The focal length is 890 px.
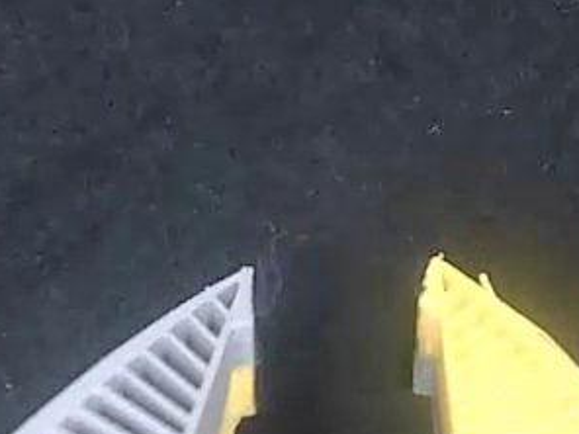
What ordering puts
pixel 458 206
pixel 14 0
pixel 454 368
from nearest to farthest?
1. pixel 454 368
2. pixel 14 0
3. pixel 458 206

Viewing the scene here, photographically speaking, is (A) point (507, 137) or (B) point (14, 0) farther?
(A) point (507, 137)

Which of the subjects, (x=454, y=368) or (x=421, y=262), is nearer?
(x=454, y=368)

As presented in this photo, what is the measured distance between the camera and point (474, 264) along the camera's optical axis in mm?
162

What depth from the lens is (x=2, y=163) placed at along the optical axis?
0.141 meters

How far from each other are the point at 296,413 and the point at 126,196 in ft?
0.151

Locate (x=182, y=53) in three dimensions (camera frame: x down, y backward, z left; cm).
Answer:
(-2.7, -14.8, 1.8)

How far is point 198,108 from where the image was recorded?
5.86 inches

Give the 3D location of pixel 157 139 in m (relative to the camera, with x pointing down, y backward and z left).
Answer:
(-0.013, -0.147, 0.022)

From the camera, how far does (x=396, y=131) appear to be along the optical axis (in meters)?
0.158

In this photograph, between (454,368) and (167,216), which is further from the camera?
(167,216)

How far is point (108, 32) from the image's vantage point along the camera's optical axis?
0.145 m

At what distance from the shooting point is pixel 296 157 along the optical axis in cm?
15.3

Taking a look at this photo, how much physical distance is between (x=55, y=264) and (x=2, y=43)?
0.116 ft

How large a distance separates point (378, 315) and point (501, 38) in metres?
0.057

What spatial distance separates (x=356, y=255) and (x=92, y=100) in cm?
5.1

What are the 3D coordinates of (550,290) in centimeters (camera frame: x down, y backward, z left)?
(1.4, -16.6, -5.0)

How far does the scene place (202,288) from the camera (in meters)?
0.149

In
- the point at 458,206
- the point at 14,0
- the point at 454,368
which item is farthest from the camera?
the point at 458,206

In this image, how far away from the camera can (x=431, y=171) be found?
0.525ft

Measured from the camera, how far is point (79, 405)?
0.103 m

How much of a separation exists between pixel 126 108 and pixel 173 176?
13mm

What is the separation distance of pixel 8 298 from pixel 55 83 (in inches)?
1.34
